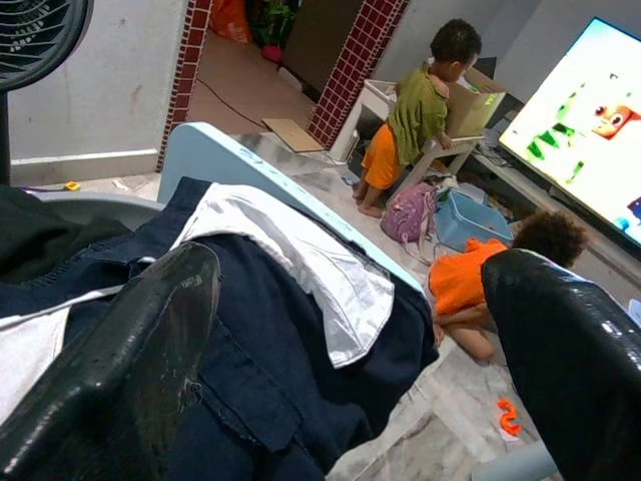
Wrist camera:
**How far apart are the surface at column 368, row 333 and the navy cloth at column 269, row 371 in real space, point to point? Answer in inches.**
4.3

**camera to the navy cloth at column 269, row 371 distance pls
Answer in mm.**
292

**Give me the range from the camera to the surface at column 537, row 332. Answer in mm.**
80

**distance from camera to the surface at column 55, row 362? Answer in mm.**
60

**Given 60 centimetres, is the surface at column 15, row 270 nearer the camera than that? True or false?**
True.

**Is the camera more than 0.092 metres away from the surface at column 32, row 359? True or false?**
True.

